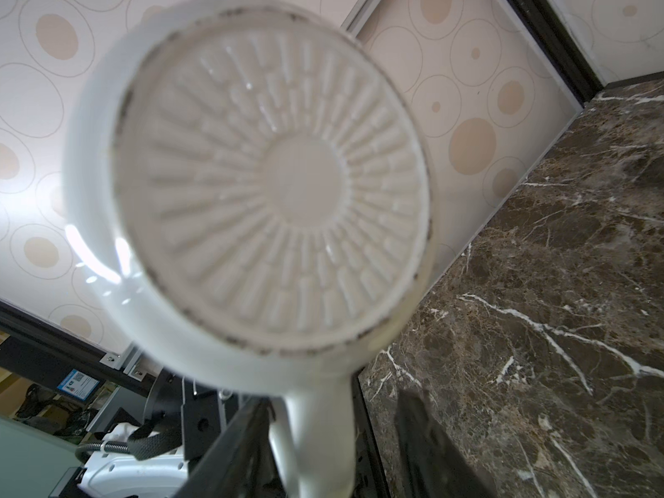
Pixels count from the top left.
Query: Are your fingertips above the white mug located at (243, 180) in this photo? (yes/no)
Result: no
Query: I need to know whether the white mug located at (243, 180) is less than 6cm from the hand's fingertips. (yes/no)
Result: no
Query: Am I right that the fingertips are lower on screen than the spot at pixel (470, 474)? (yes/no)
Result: no
